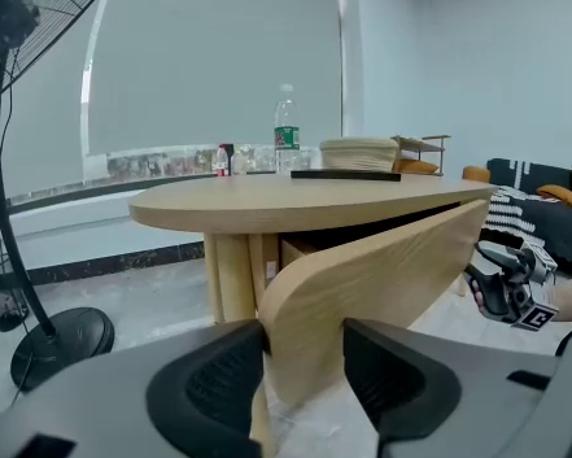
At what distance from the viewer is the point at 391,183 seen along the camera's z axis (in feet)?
0.93

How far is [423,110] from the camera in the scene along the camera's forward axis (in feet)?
5.48

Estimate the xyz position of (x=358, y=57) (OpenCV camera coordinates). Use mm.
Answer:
(567, -1414, 1234)

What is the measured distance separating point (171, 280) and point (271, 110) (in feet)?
4.15

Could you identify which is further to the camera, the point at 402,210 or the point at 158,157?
the point at 158,157

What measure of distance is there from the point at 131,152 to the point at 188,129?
38.9 centimetres

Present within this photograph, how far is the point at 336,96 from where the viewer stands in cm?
146.4

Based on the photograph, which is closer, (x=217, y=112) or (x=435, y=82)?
(x=217, y=112)

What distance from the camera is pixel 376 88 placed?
133.8cm

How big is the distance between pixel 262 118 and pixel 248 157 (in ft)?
0.98

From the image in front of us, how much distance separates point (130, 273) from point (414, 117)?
2711mm

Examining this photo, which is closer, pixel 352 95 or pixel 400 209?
pixel 400 209

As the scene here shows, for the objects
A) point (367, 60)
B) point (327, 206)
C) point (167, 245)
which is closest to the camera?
point (327, 206)

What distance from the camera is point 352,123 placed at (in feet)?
4.85

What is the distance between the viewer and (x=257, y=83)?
1.20 metres

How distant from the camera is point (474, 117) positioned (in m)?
1.32

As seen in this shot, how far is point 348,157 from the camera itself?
0.49 metres

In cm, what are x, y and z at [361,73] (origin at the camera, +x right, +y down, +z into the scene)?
(58.5, -126.6, 126.6)

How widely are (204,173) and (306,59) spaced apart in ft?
3.94

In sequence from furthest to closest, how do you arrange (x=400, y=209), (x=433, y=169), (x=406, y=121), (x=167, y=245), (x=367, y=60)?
(x=406, y=121)
(x=433, y=169)
(x=367, y=60)
(x=167, y=245)
(x=400, y=209)

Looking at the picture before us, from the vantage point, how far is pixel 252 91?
3.933 ft

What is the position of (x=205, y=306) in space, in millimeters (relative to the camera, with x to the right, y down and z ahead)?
(-329, 316, 756)

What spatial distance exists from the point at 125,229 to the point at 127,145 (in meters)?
0.51
